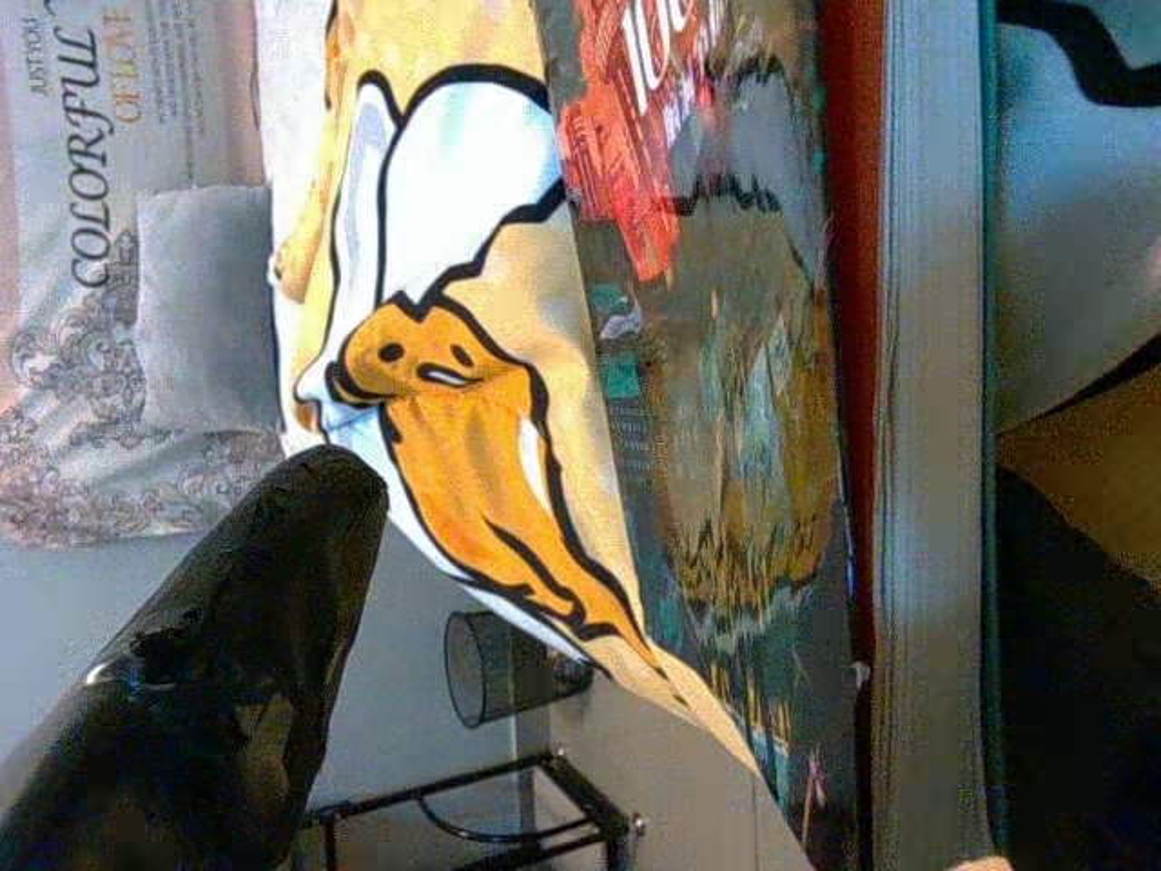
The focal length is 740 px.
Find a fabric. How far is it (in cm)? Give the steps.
Location: (204, 331)
Endpoints: (198, 190), (209, 431)
Apparent size = √((209 − 198)² + (431 − 190)²) = 241 px
Physical size ≈ 29.2 cm
Depth = focal length × physical size / apparent size = 740 × 29.2 / 241 = 89.7 cm
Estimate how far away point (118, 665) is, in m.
0.060
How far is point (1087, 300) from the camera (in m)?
0.082
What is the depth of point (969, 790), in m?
0.080
